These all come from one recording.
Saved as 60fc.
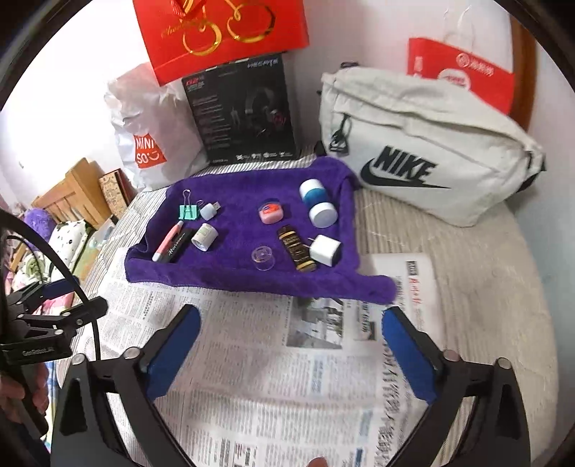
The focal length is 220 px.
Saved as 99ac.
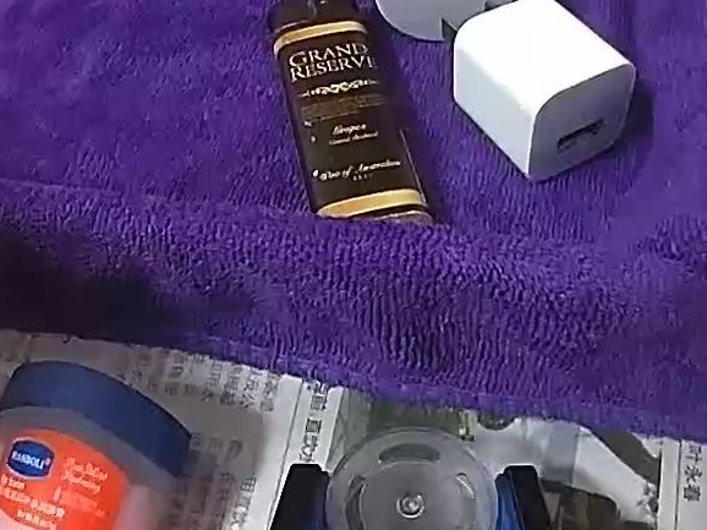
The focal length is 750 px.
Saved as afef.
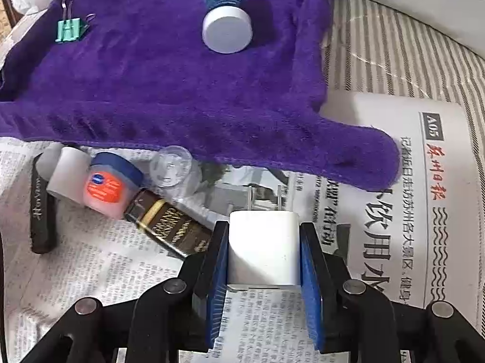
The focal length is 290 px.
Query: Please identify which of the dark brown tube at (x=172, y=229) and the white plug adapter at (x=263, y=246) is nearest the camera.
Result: the white plug adapter
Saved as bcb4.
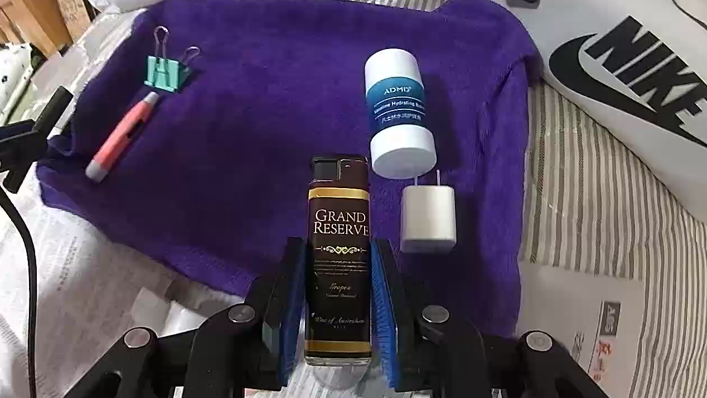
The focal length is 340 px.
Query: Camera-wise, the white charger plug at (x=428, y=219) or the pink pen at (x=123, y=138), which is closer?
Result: the white charger plug
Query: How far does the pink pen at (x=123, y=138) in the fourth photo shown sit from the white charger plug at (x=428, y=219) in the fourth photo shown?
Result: 23.1 cm
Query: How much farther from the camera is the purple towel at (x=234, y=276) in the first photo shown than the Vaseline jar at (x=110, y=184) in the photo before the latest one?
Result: 9.3 cm
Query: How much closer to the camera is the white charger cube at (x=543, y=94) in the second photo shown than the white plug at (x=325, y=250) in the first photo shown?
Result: 12.0 cm
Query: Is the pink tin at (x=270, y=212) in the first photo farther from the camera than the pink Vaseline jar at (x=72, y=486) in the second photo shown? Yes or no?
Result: yes
